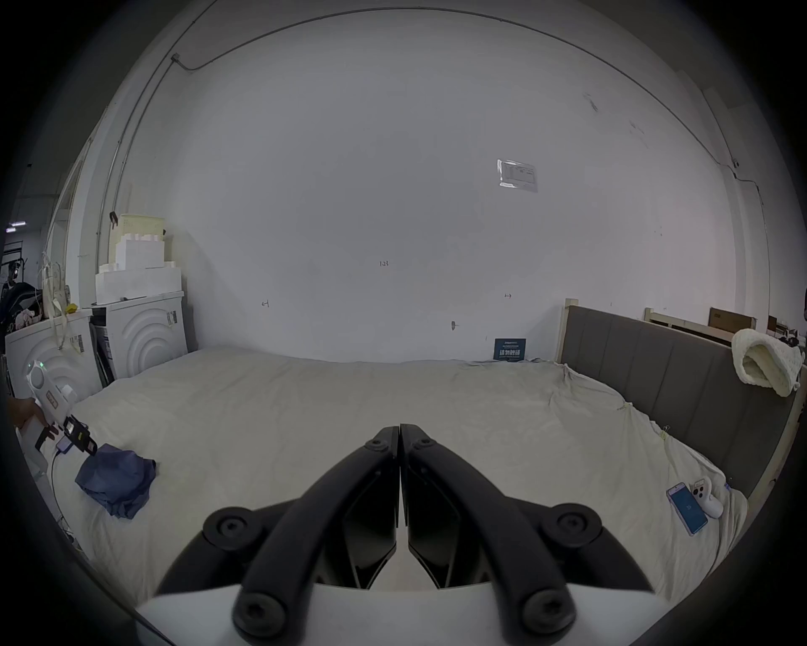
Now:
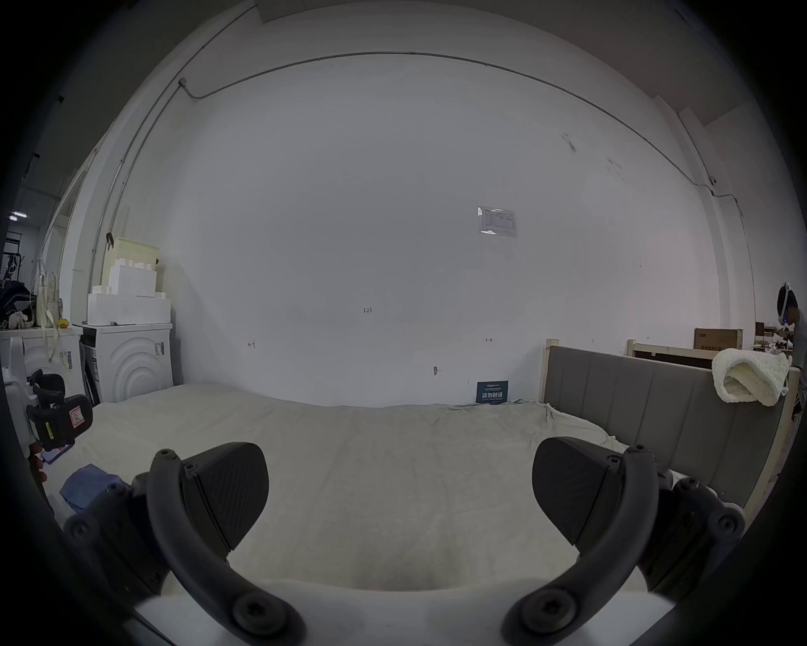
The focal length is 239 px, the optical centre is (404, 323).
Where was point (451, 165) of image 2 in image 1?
[468, 117]
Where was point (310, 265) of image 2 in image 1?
[323, 220]
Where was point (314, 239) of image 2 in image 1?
[326, 193]
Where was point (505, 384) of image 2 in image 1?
[522, 341]
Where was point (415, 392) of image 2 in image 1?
[432, 347]
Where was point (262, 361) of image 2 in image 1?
[276, 321]
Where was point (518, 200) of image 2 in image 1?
[539, 156]
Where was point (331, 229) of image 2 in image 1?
[343, 183]
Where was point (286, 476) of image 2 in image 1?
[304, 435]
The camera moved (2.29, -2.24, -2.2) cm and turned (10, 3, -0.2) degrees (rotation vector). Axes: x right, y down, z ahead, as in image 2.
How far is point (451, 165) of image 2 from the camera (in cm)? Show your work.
Match in image 1: (468, 117)
Lens distortion: too large to triangulate
Depth ≈ 115.6 cm
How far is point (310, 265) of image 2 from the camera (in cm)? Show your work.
Match in image 1: (323, 220)
Lens distortion: too large to triangulate
Depth ≈ 114.2 cm
